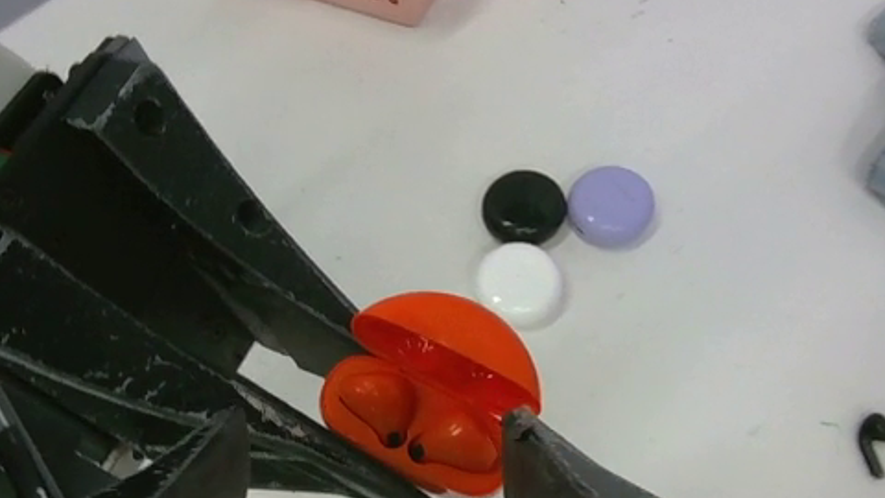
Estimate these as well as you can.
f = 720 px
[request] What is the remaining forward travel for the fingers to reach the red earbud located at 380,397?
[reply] 0.5 inches
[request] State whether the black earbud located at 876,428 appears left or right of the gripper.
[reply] right
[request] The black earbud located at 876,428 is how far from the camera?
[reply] 13.9 inches
